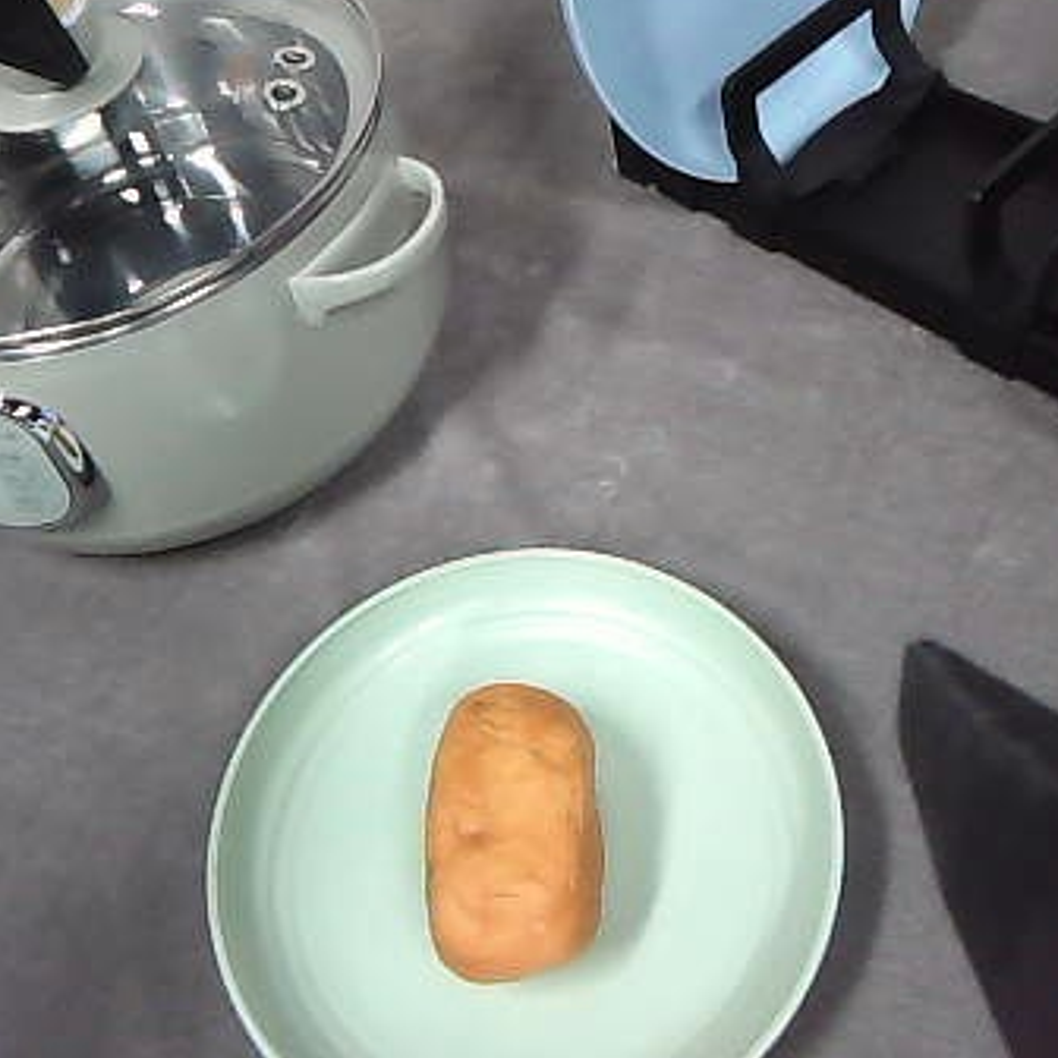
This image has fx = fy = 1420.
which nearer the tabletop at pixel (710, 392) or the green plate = green plate
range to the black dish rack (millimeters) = 576
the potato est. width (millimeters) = 51
